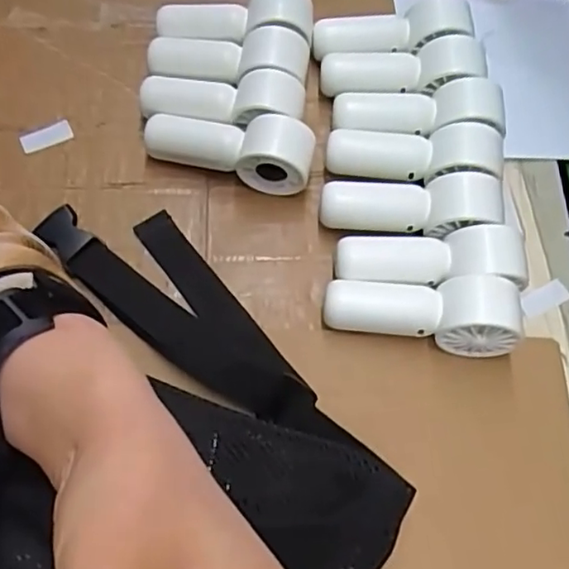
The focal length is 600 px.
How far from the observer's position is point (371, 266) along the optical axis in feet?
1.211

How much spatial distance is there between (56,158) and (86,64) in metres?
0.080

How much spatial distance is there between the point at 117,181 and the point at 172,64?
89 mm

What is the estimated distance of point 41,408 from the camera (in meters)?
0.207

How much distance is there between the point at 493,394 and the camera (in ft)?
1.219

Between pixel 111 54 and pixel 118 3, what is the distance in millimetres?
50

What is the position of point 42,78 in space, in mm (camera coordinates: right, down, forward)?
(-177, -151, 427)

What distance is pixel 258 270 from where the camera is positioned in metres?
0.387

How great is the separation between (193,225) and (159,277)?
1.77 inches

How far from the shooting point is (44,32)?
43.9 centimetres

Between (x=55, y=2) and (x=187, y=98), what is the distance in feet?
0.497

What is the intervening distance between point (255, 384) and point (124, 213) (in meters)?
0.146

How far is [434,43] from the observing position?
16.32 inches

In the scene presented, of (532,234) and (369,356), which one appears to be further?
(532,234)

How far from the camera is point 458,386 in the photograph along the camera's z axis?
370 mm

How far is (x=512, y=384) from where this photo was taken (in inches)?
14.70

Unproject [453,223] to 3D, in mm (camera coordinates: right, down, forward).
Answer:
(101, -37, 368)

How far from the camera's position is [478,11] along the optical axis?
464 mm

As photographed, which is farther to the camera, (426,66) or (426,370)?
(426,66)

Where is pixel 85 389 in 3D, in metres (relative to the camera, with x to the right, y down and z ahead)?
(-0.066, 0.035, 0.197)
